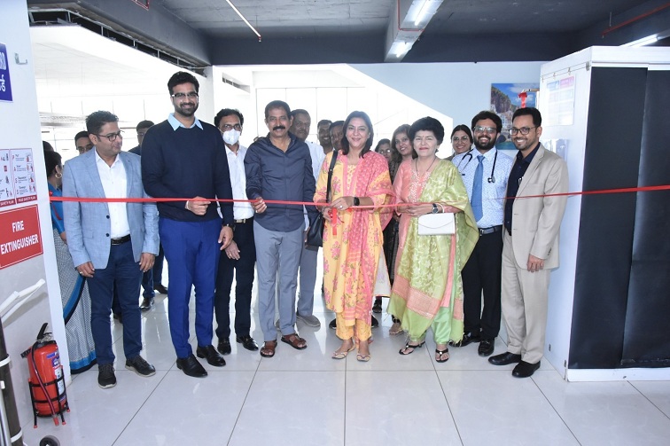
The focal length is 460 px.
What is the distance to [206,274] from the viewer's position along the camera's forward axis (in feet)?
9.69

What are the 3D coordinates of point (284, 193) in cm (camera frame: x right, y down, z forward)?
(-34, -20, 310)

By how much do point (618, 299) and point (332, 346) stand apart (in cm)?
190

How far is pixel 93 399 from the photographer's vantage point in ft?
8.79

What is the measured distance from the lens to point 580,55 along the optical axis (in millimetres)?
2688

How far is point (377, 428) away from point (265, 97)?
39.1ft

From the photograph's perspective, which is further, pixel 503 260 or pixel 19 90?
pixel 503 260

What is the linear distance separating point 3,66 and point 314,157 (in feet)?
7.25

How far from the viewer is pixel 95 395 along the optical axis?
2727mm

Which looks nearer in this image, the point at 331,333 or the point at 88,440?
the point at 88,440

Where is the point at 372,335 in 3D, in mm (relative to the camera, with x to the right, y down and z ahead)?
(296, 886, 3596)

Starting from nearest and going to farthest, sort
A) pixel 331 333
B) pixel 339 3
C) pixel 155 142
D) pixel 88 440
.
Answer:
pixel 88 440 < pixel 155 142 < pixel 331 333 < pixel 339 3

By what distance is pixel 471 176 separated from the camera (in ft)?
10.6

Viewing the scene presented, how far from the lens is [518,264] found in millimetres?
2869

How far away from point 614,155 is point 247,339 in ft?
8.79

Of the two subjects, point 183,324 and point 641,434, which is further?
point 183,324

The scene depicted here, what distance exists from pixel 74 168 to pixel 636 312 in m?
3.50

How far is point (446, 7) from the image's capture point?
7027mm

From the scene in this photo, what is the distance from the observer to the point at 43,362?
2.38 metres

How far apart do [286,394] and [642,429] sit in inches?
75.1

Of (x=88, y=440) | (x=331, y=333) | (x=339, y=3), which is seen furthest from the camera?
(x=339, y=3)

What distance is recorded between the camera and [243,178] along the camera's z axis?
3.32 meters

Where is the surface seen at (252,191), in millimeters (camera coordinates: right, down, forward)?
(-555, -214, 3062)
